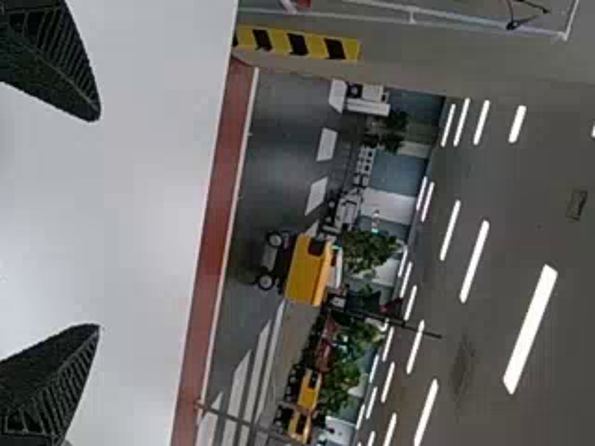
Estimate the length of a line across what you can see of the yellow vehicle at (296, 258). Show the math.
Actual span ≈ 72.3 cm
Edges: (288, 298), (302, 235)
Span in the image = sqrt((302 - 288)^2 + (298 - 235)^2) = 65 px
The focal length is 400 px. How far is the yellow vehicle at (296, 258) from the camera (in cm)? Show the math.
Distance from the camera = focal length * actual span / span in the image = 400 * 72.3 / 65 = 444.9 cm
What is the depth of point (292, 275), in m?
4.433
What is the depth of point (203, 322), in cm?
338.4
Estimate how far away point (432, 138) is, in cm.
1267.6
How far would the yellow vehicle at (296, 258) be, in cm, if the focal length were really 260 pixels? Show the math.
Distance from the camera = focal length * actual span / span in the image = 260 * 72.3 / 65 = 289.2 cm
